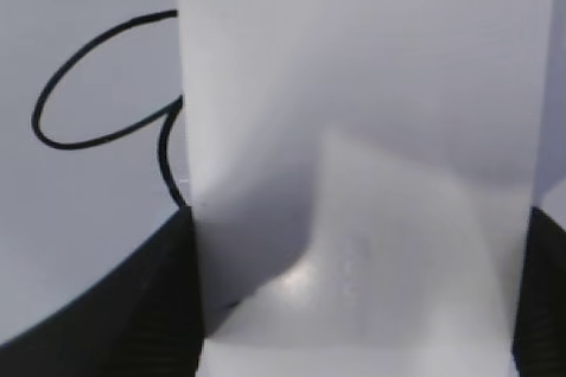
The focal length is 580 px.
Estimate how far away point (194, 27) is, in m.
0.096
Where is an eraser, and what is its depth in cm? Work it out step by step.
Position in the image: (360, 117)
Endpoints: (189, 162), (534, 162)
Size in the image = 534 - 189 = 345 px
Actual size ≈ 6.0 cm
Distance = focal length * actual size / size in the image = 580 * 6.0 / 345 = 10.1 cm
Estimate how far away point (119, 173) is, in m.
0.142
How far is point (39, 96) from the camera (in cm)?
13.4
